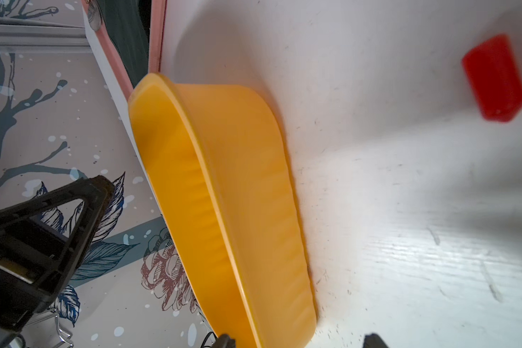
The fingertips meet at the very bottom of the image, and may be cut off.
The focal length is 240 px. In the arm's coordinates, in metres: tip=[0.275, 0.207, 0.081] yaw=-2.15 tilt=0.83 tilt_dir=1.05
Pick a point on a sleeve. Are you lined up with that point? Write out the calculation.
Sleeve: at (494, 79)
Where the gripper would land if lowered vertically: (389, 260)
Offset right in the picture ≈ 0.023 m
Offset up in the picture ≈ 0.088 m
Picture right, in the arm's axes = (cos(yaw), sin(yaw)) = (cos(-2.15), sin(-2.15)) = (-0.547, -0.837)
Picture up, in the arm's axes = (-sin(yaw), cos(yaw)) = (0.837, -0.547)
Move = offset right × picture right + offset up × picture up = 0.023 × (-0.547, -0.837) + 0.088 × (0.837, -0.547) = (0.061, -0.067) m
Goal = tip + move = (0.275, 0.207) + (0.061, -0.067) = (0.336, 0.140) m
Length of the move = √(0.061² + (-0.067)²) = 0.091 m
Lined up (within 0.02 m)? 0.091 ≥ 0.02, so no
